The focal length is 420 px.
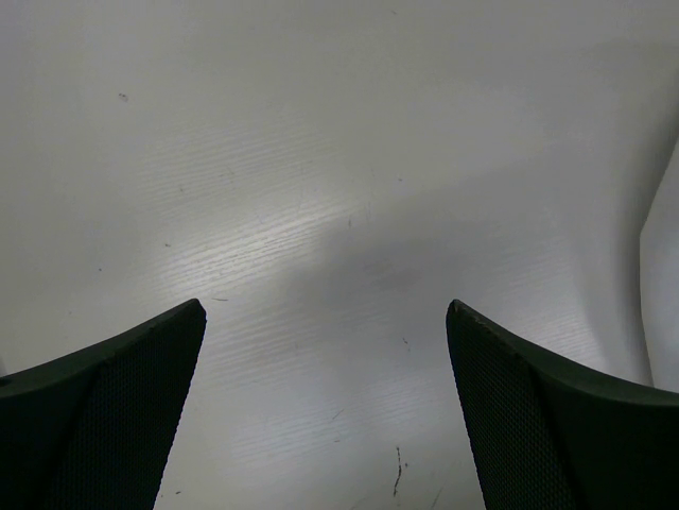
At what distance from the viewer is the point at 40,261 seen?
1.030ft

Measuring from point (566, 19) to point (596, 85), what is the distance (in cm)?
5.6

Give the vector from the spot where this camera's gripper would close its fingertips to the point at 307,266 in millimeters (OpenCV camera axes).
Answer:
(-19, -11, 170)

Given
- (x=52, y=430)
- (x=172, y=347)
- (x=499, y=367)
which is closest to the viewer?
(x=52, y=430)

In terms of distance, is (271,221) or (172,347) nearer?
(172,347)

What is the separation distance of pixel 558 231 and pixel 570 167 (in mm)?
50

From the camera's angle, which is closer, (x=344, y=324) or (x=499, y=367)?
(x=499, y=367)

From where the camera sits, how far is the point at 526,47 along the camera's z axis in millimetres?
317

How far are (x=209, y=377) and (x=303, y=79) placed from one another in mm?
239

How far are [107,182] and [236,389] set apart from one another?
18.6cm

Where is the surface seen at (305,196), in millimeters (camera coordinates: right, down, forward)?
(-26, -48, 318)

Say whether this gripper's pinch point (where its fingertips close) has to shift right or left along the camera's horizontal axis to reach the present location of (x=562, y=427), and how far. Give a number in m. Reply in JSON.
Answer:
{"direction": "right", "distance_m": 0.044}

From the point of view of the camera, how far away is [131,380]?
0.097 meters

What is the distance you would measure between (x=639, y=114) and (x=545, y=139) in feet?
0.252

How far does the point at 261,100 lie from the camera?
0.314m

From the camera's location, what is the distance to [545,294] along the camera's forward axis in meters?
0.326

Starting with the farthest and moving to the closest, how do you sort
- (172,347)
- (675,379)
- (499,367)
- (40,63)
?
1. (675,379)
2. (40,63)
3. (172,347)
4. (499,367)

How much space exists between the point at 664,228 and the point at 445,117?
7.72 inches

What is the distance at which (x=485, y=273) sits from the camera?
324 mm

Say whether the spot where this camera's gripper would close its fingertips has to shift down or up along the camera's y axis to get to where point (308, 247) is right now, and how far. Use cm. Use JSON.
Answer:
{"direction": "up", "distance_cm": 2.6}

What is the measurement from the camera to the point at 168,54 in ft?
1.018

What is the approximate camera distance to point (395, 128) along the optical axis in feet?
1.041

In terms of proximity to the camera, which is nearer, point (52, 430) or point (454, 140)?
point (52, 430)

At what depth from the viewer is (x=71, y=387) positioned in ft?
0.250

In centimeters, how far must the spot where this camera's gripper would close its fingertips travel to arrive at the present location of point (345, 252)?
17.2

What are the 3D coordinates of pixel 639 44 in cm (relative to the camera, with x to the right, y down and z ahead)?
(23.2, -16.6, 31.9)

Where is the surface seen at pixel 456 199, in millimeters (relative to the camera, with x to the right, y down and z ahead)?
(90, -46, 321)
